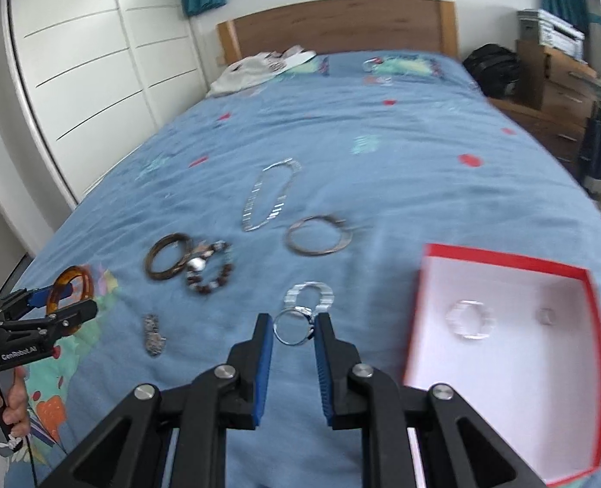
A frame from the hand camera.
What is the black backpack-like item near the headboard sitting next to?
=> The wooden drawers
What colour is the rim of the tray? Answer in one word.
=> Red
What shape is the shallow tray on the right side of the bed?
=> The tray is rectangular.
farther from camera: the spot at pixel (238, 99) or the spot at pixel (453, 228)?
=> The spot at pixel (238, 99), I'd say.
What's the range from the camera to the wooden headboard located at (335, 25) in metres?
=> Maybe 1.206 m.
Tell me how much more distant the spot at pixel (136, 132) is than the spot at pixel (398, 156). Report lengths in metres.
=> Something like 0.768 m.
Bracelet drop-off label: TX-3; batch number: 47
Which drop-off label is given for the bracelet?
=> The bracelet's drop-off label is TX-3.
